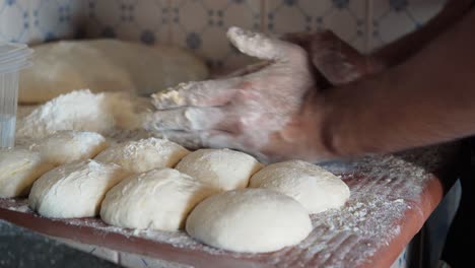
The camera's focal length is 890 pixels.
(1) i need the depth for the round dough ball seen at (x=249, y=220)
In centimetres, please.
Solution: The z-distance from the camera to the round dough ball seen at (x=249, y=220) is 75.0 centimetres.
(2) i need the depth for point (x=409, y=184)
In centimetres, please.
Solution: The z-distance from the camera to point (x=409, y=184) is 88.3 centimetres.
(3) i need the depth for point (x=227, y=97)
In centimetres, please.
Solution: The z-distance from the camera to point (x=227, y=97) is 91.3 centimetres.
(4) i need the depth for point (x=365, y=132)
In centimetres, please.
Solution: The z-distance from the camera to point (x=365, y=132) is 85.0 centimetres.
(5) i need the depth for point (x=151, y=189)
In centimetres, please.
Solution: The z-distance from the camera to point (x=151, y=189) is 80.0 centimetres.
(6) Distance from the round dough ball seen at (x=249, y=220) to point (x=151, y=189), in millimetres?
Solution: The direct distance between point (x=151, y=189) and the round dough ball seen at (x=249, y=220) works out to 103 millimetres.
